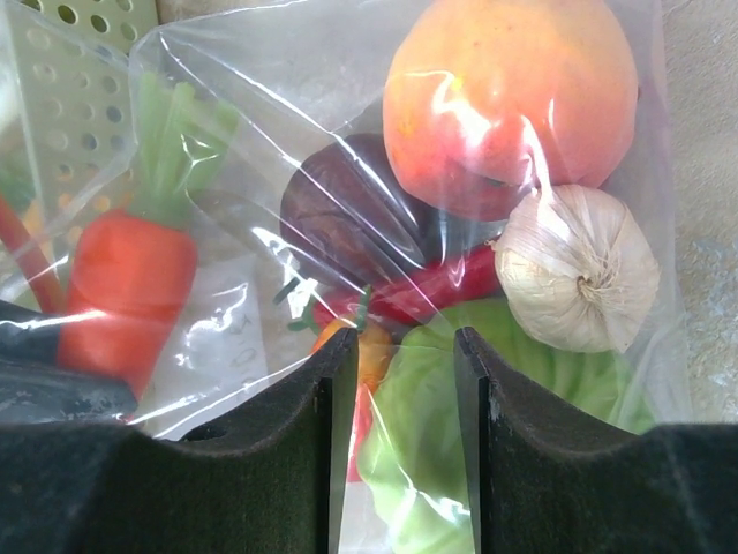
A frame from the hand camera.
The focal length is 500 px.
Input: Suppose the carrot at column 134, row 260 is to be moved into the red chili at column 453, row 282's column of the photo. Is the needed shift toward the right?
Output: yes
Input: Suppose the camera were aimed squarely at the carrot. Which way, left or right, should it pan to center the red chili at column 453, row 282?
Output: right
